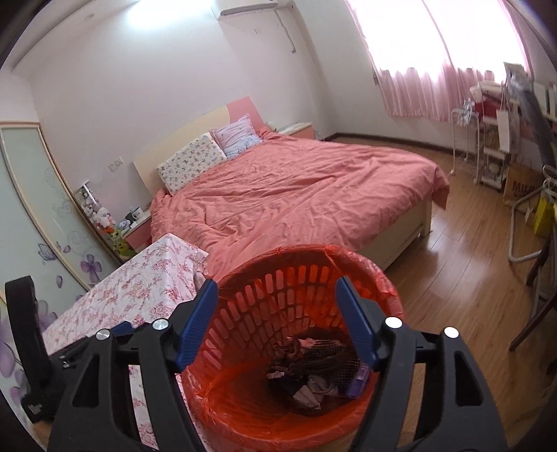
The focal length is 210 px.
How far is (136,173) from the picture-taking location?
6.332ft

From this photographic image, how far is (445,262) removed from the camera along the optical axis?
2.838 feet

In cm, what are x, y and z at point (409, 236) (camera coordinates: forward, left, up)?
(97.8, -69.8, -5.1)

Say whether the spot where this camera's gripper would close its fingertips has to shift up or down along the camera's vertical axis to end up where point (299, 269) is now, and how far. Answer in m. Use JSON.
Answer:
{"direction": "down", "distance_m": 0.031}

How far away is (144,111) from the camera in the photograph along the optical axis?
5.659 ft

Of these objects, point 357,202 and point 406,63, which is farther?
point 406,63

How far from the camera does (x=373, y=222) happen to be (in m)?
0.680

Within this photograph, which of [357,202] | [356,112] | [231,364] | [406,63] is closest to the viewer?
[231,364]

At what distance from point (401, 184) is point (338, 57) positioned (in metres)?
2.307

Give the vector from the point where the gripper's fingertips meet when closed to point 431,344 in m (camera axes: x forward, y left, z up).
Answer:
(-0.069, -0.061, -0.011)

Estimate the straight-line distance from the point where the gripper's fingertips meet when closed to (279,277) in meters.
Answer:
0.220

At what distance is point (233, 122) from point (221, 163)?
546 mm

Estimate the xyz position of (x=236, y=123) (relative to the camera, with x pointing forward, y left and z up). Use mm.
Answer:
(2109, 443, 1120)

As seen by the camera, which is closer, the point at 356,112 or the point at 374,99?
the point at 374,99

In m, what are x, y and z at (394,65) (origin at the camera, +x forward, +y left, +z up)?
(1.450, -1.178, 1.629)

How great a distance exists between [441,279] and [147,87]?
115.72 inches

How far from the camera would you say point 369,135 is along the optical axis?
7.948 ft

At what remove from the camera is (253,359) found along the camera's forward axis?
0.335m

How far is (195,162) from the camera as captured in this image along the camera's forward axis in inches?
76.47

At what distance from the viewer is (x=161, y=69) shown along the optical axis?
63.18 inches

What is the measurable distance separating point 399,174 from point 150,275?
0.946m

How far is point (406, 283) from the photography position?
35.26 inches

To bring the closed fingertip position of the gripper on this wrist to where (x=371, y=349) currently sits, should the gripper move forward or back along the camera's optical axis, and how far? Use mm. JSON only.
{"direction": "back", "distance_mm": 65}

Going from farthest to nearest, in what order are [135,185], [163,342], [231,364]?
[135,185], [231,364], [163,342]

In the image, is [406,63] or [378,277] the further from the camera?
[406,63]

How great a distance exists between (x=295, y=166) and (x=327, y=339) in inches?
42.43

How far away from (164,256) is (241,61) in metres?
2.560
